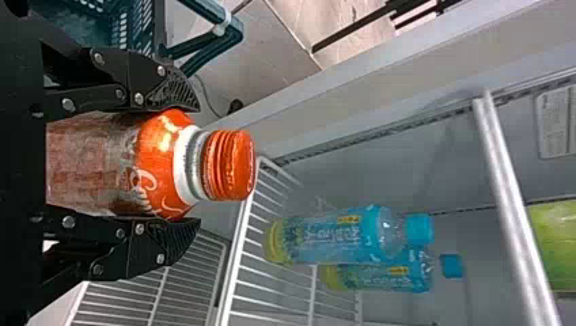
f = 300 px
The camera sees the surface at 284,97 at a depth of 373 mm.
The surface at 511,22 lies at roughly 231 mm from the camera.
The distance from the camera to the surface at 224,68 exceeds that to the surface at 476,53 by 1114 mm.
Of the surface at 19,166 and the surface at 470,118, the camera is farther from the surface at 470,118.
